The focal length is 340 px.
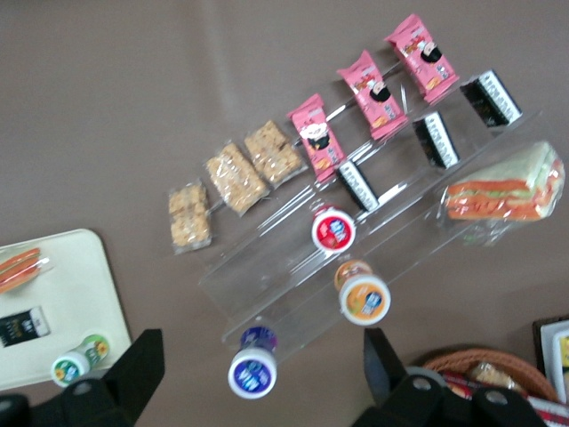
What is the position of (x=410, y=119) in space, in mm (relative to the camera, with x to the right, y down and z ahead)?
(206, -159, 576)

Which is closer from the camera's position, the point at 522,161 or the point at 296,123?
the point at 522,161

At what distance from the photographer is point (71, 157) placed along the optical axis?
60.5 cm

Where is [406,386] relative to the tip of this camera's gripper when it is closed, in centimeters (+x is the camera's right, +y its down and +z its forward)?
(4.3, -0.5, -6.1)

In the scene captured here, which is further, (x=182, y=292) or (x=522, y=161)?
(x=182, y=292)

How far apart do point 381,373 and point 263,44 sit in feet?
1.89

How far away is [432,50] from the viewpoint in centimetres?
50.5

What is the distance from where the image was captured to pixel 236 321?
63.0 centimetres

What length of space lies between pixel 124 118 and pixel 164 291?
316 millimetres

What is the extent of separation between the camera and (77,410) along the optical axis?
86 millimetres

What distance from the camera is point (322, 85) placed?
577 millimetres

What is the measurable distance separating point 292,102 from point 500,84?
1.002 ft

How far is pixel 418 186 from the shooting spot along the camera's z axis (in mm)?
590

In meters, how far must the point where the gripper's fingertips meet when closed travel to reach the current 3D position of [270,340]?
0.32

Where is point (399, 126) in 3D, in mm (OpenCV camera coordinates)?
(174, -136, 534)

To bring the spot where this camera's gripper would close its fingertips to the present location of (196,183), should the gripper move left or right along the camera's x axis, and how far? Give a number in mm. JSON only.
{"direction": "left", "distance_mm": 150}

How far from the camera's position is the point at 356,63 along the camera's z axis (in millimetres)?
517

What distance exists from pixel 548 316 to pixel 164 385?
72.5 cm

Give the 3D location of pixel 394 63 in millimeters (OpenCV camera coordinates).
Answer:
(176, -250, 567)

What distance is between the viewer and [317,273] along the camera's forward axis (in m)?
0.62

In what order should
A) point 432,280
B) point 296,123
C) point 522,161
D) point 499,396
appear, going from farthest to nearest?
1. point 432,280
2. point 296,123
3. point 522,161
4. point 499,396

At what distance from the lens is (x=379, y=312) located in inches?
15.13

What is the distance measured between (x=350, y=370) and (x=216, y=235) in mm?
354

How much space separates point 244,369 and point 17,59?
25.27 inches

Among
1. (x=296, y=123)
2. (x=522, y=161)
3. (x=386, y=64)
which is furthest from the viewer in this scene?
(x=386, y=64)

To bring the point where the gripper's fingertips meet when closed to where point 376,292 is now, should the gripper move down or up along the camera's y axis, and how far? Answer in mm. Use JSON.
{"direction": "down", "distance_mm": 34}
